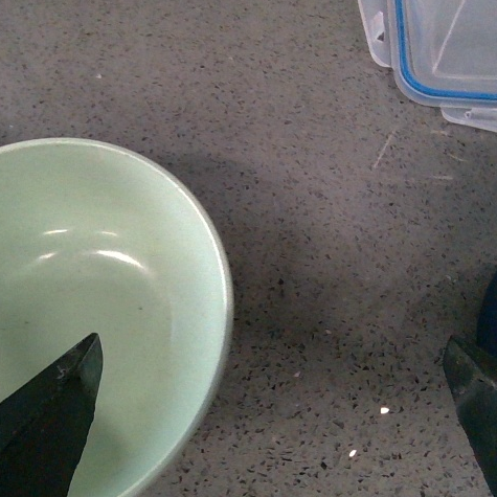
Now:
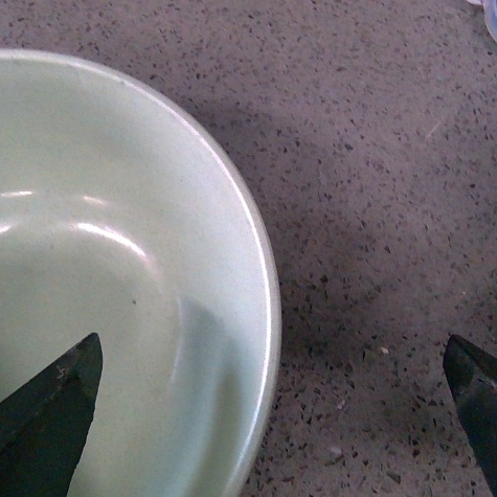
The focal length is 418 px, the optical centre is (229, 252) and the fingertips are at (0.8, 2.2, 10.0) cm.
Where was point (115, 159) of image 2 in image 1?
[123, 204]
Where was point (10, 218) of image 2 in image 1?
[49, 250]
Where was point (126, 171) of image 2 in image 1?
[131, 212]
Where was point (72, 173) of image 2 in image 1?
[93, 216]
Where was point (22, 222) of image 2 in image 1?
[57, 252]
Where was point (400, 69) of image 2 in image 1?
[332, 119]
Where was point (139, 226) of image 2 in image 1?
[142, 251]
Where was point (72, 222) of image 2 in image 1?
[94, 250]
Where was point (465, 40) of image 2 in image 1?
[382, 93]
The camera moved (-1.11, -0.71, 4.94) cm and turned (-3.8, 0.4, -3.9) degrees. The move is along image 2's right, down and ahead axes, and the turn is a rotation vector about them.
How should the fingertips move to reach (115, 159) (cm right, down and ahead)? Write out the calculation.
Same point in image 1: (123, 204)
Lens distortion: small
Without the rotation = (123, 204) rotated by (3.8, -0.4, 3.9) degrees = (123, 168)
Disparity in y = 168 - 159 = 9 px, too small to triangulate
Depth ~ 12.1 cm
Right of the camera = (x - centre x) * depth / focal length = (115 - 229) * 12.1 / 418 = -3.3 cm
Down from the camera = (y - centre y) * depth / focal length = (159 - 252) * 12.1 / 418 = -2.7 cm
From the fingertips = (right, down, depth) - fingertips = (-3.3, -2.7, 12.1) - (0.8, 2.2, 10.0) = (-4.1, -4.9, 2.1) cm
Between the fingers? no
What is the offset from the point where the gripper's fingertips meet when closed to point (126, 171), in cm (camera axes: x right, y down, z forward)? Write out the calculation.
Same point in image 1: (131, 212)
Lens distortion: small
Without the rotation = (131, 212) rotated by (3.8, -0.4, 3.9) degrees = (131, 177)
Disparity in y = 177 - 171 = 6 px, too small to triangulate
Depth ~ 12.3 cm
Right of the camera = (x - centre x) * depth / focal length = (126 - 229) * 12.3 / 418 = -3.0 cm
Down from the camera = (y - centre y) * depth / focal length = (171 - 252) * 12.3 / 418 = -2.4 cm
From the fingertips = (right, down, depth) - fingertips = (-3.0, -2.4, 12.3) - (0.8, 2.2, 10.0) = (-3.8, -4.6, 2.3) cm
Between the fingers? no
